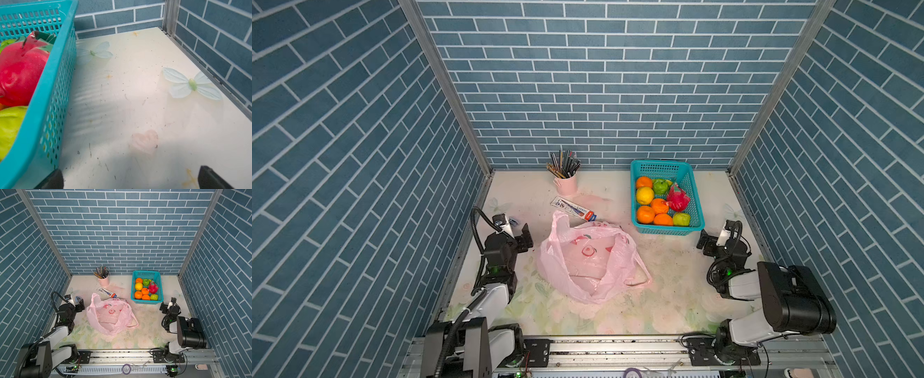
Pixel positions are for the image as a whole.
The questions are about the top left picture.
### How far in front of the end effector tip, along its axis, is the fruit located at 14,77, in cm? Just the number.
9.0

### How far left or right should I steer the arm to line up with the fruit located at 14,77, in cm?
left: 13.0

